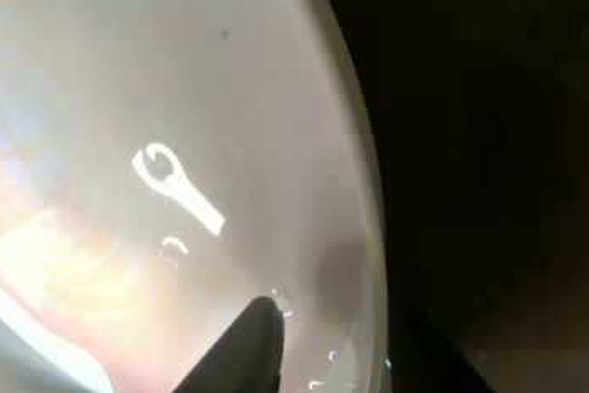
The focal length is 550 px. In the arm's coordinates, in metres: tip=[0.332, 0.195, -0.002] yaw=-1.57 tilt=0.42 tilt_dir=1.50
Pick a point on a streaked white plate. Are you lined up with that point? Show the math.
Streaked white plate: at (67, 26)
Going straight down, the gripper lands at: (345, 306)
Gap right in the image ~ -0.060 m
Gap up in the image ~ 0.045 m
Image right, in the arm's axes = (cos(yaw), sin(yaw)) = (cos(-1.57), sin(-1.57)) = (0.001, -1.000)
Image up, in the arm's axes = (-sin(yaw), cos(yaw)) = (1.000, 0.001)
Move = gap right * image right + gap up * image up = -0.060 * (0.001, -1.000) + 0.045 * (1.000, 0.001) = (0.045, 0.060) m
Goal = tip + move = (0.332, 0.195) + (0.045, 0.060) = (0.377, 0.255) m
Length of the move = sqrt(0.045**2 + 0.060**2) = 0.075 m
Lined up (within 0.02 m)? 0.075 >= 0.02, so no
